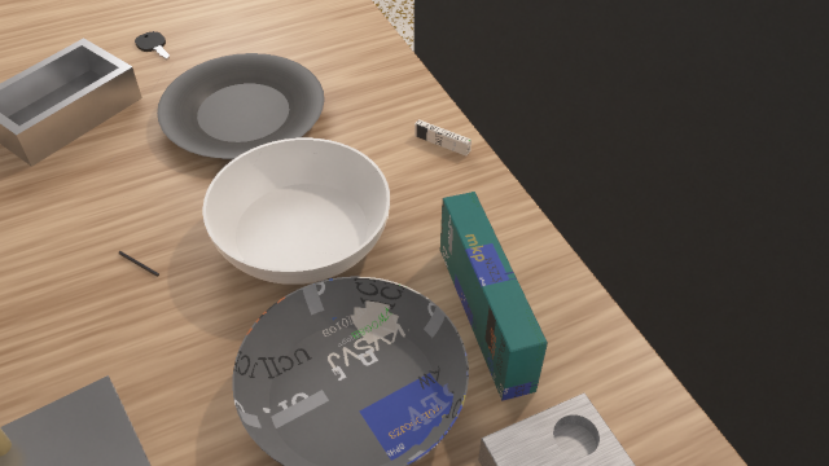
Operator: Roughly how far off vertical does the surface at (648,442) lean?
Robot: 90 degrees
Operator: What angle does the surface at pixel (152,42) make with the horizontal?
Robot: 1 degree
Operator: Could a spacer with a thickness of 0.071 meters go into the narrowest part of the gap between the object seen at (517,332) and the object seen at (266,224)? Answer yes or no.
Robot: no
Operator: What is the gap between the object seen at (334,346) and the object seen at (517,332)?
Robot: 0.018 meters
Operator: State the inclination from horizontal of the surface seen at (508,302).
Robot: 0 degrees
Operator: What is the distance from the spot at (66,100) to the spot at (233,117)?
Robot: 0.134 meters
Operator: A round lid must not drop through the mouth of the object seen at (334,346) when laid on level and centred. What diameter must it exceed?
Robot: 0.141 meters
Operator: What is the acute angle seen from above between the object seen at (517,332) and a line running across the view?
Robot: 74 degrees
